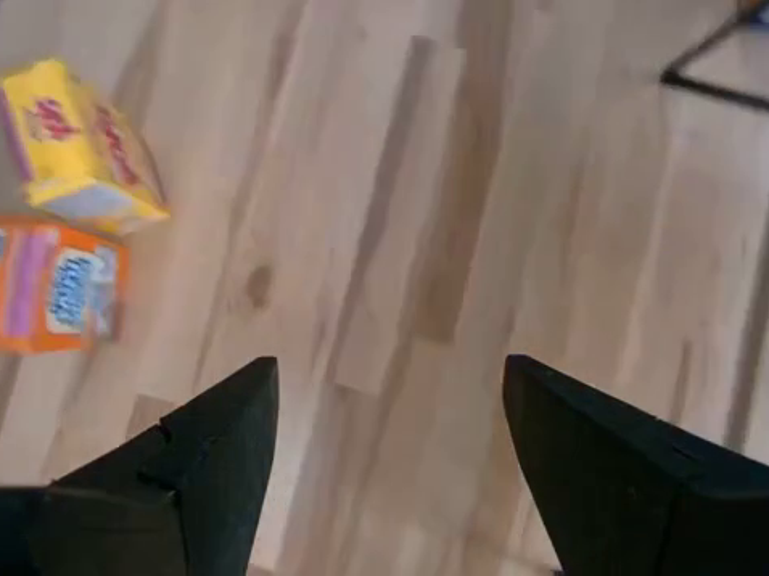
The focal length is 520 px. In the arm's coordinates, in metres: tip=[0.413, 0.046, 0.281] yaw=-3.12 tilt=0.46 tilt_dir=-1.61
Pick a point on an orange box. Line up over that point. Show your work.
Orange box: at (42, 272)
Going straight down, the gripper lands at: (350, 350)
Error right in the picture ≈ -0.172 m
Error up in the picture ≈ 0.044 m
Picture right, in the arm's axes = (cos(yaw), sin(yaw)) = (cos(-3.12), sin(-3.12)) = (-1.000, -0.022)
Picture up, in the arm's axes = (-sin(yaw), cos(yaw)) = (0.022, -1.000)
Move = error right · picture right + error up · picture up = -0.172 · (-1.000, -0.022) + 0.044 · (0.022, -1.000) = (0.173, -0.040) m
Target = tip + move = (0.413, 0.046) + (0.173, -0.040) = (0.586, 0.006) m
Length of the move = √(0.173² + (-0.040)²) = 0.178 m
Lined up before the move (within 0.02 m)? 0.178 ≥ 0.02, so no
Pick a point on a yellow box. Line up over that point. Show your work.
Yellow box: at (78, 148)
Going straight down, the gripper lands at: (350, 350)
Error right in the picture ≈ -0.148 m
Error up in the picture ≈ 0.107 m
Picture right, in the arm's axes = (cos(yaw), sin(yaw)) = (cos(-3.12), sin(-3.12)) = (-1.000, -0.022)
Picture up, in the arm's axes = (-sin(yaw), cos(yaw)) = (0.022, -1.000)
Move = error right · picture right + error up · picture up = -0.148 · (-1.000, -0.022) + 0.107 · (0.022, -1.000) = (0.150, -0.104) m
Target = tip + move = (0.413, 0.046) + (0.150, -0.104) = (0.563, -0.058) m
Length of the move = √(0.150² + (-0.104)²) = 0.183 m
Lined up before the move (within 0.02 m)? 0.183 ≥ 0.02, so no
